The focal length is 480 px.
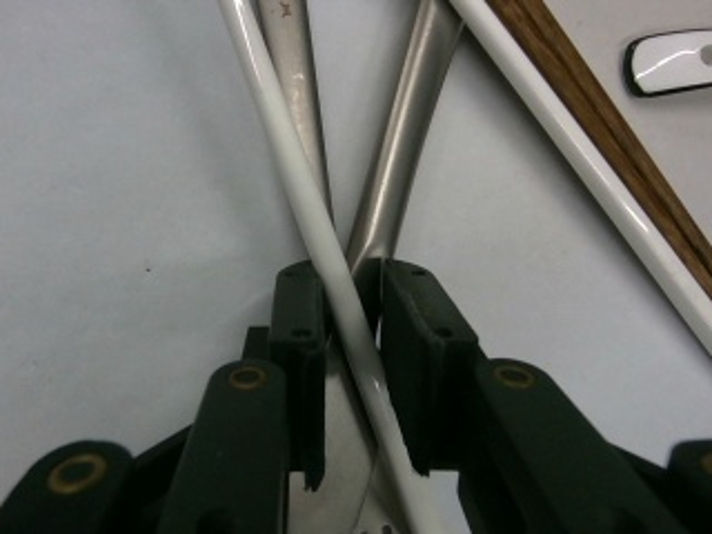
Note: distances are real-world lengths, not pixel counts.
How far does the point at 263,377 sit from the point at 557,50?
0.374 ft

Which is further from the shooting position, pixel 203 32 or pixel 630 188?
pixel 630 188

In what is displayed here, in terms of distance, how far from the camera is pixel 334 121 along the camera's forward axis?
118 mm

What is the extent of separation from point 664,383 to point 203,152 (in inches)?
5.74

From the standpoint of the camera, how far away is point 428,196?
0.414ft

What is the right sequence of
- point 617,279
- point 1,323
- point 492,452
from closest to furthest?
point 492,452
point 1,323
point 617,279

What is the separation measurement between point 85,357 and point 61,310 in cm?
1.1

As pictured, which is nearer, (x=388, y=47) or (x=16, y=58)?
(x=16, y=58)

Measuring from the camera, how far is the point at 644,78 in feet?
0.481

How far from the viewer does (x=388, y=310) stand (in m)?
0.093

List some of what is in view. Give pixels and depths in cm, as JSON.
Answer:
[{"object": "white chopstick", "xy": [312, 210], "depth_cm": 9.6}]

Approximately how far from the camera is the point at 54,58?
97 mm

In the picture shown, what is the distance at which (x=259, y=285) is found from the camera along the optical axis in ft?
0.362

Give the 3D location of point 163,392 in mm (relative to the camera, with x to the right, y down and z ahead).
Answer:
(-42, 28, 102)

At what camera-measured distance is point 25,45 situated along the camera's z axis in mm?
95

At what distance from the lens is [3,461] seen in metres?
0.091

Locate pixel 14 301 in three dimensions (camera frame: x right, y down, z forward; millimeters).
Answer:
(-70, 7, 93)

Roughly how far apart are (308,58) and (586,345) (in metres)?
0.107
